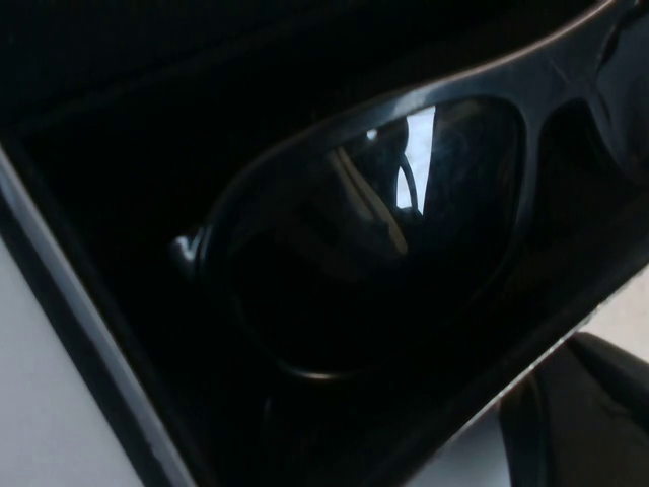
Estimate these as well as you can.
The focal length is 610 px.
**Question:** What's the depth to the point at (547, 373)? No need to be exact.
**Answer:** From the lens, the point at (547, 373) is about 10 centimetres away.

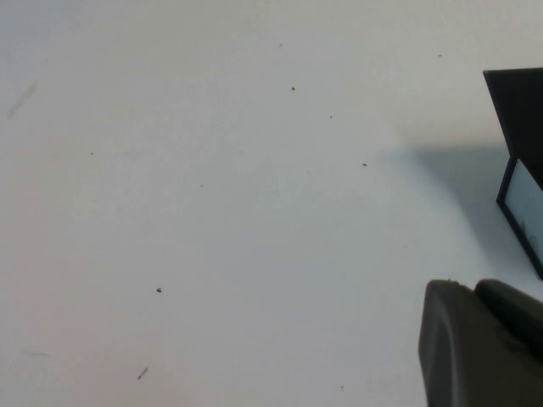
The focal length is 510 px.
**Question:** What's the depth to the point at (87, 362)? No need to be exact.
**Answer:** From the lens, the point at (87, 362) is about 27 centimetres away.

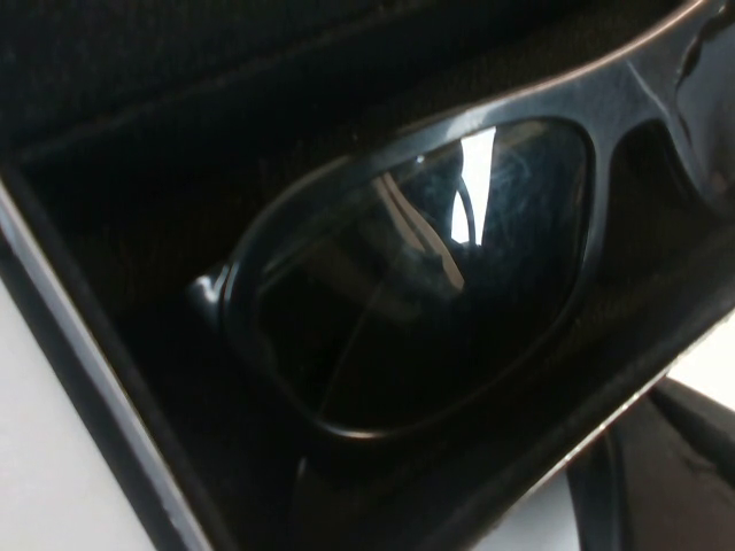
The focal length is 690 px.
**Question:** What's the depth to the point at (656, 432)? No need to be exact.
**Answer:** From the lens, the point at (656, 432) is about 9 centimetres away.

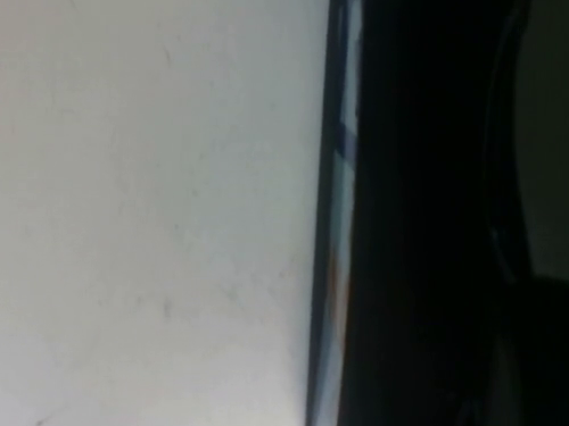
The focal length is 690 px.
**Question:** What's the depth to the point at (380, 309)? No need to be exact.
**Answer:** From the lens, the point at (380, 309) is about 14 centimetres away.

